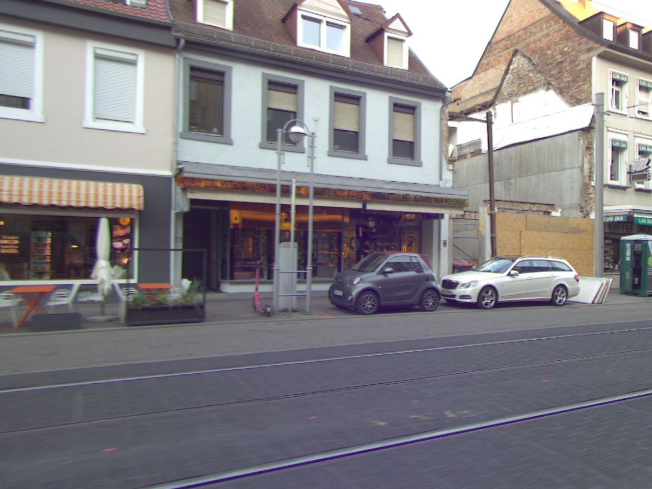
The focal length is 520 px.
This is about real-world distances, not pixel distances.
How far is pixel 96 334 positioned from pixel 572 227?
1929cm

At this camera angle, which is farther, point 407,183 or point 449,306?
point 407,183

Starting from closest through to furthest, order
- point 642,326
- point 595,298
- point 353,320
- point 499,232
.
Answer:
point 642,326 < point 353,320 < point 595,298 < point 499,232

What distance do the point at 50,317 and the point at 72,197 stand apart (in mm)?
4475

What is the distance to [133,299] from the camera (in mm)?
10961

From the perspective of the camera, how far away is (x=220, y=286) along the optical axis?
52.9 ft

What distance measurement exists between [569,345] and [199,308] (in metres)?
7.43

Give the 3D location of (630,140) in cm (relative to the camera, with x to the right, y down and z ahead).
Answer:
(1466, -484, 2325)

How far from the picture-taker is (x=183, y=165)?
13736 mm

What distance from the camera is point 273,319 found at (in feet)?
36.7

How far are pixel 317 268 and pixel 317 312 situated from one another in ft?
17.8

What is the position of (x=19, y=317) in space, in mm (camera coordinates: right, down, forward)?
(-6161, 1427, 11358)

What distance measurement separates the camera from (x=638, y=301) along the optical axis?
15.1 metres

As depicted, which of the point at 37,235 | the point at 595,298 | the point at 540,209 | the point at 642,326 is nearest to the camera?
the point at 642,326

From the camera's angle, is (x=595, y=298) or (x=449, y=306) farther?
(x=595, y=298)

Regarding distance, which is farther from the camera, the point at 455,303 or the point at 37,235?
the point at 37,235

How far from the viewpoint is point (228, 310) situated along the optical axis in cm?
1252

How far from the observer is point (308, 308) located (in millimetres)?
12946

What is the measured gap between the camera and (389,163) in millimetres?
18079

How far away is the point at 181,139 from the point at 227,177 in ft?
7.48

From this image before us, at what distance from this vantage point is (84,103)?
1448 cm

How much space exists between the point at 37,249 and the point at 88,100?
649 cm

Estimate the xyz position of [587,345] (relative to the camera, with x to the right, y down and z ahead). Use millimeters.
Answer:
(3897, 1446, 7263)
